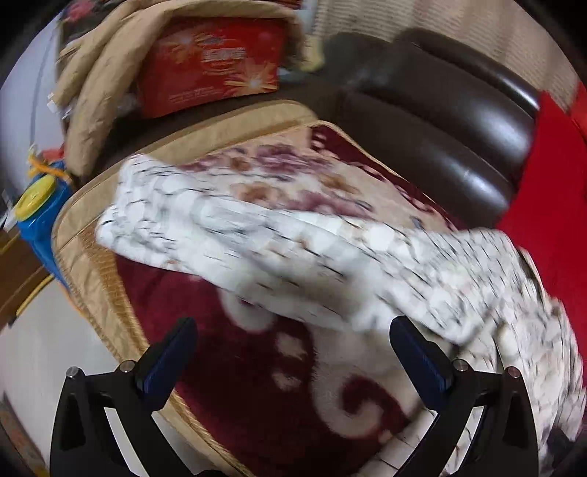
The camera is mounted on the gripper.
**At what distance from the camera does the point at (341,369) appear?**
13.4 cm

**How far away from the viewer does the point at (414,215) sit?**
27.9 cm

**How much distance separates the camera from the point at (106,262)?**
19.7 cm

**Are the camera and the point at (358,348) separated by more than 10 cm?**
yes

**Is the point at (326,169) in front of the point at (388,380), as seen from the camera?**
no

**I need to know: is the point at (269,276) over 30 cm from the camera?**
no

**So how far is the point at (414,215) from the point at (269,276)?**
22.8 cm

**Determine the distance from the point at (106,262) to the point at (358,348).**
27.4 cm

